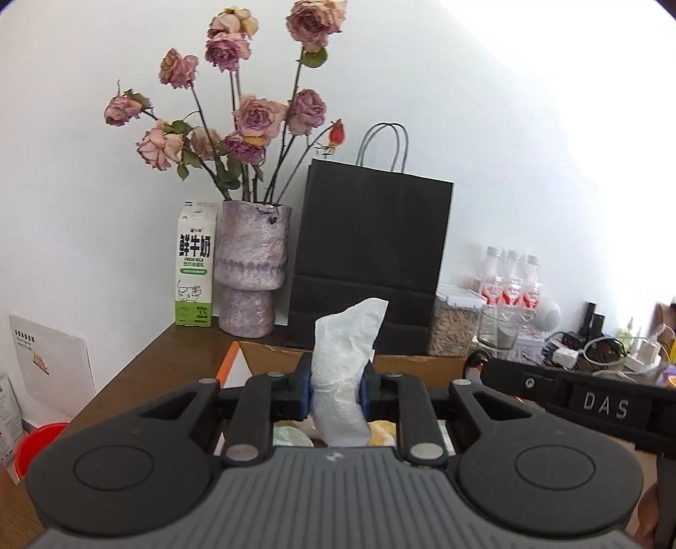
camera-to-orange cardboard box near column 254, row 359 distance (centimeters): 38.6
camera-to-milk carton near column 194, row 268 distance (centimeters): 54.4
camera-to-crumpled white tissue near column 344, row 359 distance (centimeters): 12.1
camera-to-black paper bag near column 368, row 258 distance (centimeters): 54.4
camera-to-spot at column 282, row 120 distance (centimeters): 42.1
